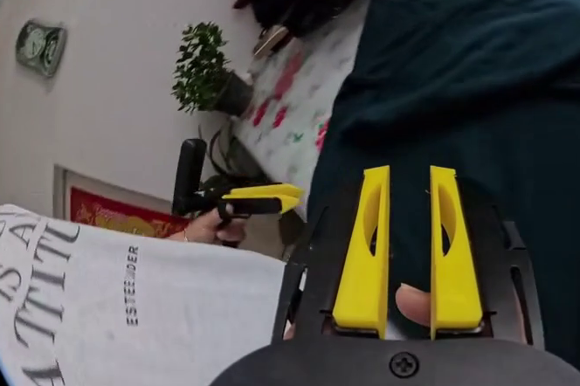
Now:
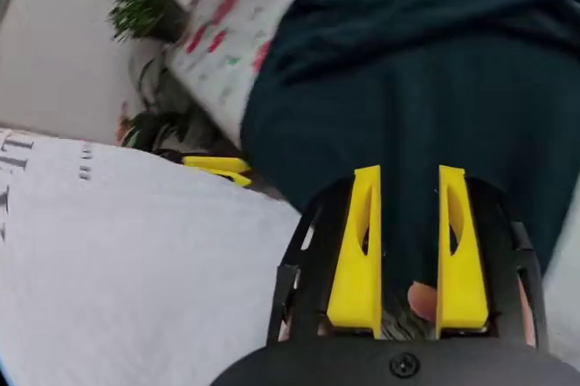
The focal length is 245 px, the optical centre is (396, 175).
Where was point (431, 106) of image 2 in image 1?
[495, 194]
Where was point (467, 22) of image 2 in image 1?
[523, 90]
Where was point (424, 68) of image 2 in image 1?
[483, 149]
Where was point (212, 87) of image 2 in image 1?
[279, 163]
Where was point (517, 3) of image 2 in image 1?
[573, 59]
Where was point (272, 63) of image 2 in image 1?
[332, 142]
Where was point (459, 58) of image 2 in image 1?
[520, 134]
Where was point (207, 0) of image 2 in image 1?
[266, 75]
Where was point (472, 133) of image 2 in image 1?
[542, 221]
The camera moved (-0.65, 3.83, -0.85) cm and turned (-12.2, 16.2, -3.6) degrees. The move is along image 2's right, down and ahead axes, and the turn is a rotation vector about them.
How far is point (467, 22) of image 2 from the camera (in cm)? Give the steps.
Same point in image 1: (523, 90)
Lens distortion: too large to triangulate
Depth ≈ 21.1 cm
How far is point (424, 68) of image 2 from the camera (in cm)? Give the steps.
Same point in image 1: (483, 149)
Lens distortion: too large to triangulate
Depth ≈ 22.8 cm
